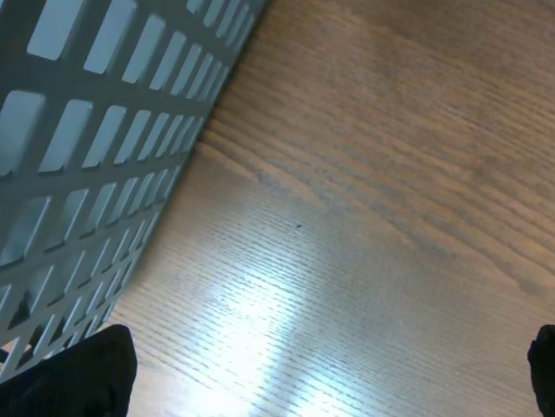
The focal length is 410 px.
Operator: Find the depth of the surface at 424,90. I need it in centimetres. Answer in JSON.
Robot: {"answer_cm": 29.6}
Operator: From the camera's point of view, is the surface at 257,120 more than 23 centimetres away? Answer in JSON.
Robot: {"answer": true}
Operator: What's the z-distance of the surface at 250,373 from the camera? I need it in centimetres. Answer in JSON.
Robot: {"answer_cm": 34.8}
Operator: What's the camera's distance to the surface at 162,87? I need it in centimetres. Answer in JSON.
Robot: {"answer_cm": 20.1}
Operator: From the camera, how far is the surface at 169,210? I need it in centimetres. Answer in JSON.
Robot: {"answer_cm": 34.5}
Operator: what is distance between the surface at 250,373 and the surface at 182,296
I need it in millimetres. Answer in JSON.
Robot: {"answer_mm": 86}
